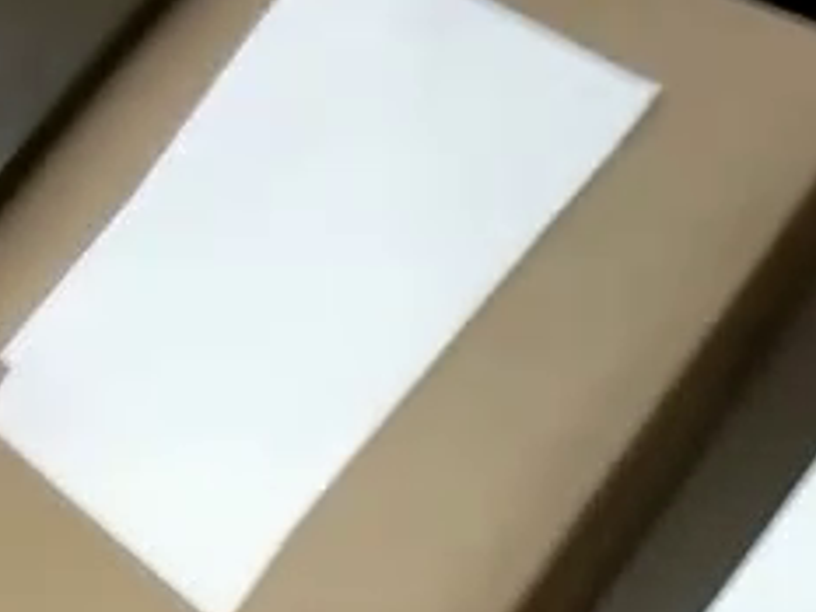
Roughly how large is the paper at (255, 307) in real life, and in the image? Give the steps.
Real size ≈ 32.1 cm
Opposite edges: (87, 513), (502, 7)
Size in pixels = sqrt((502 - 87)^2 + (513 - 7)^2) = 654 px
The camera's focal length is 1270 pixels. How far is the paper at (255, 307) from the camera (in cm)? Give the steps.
Distance = focal length * real size / size in pixels = 1270 * 32.1 / 654 = 62.3 cm
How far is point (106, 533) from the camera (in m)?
0.56
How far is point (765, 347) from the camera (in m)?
0.48
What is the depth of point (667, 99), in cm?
56.2
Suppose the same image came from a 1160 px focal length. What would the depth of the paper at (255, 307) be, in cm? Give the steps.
Distance = focal length * real size / size in pixels = 1160 * 32.1 / 654 = 56.9 cm
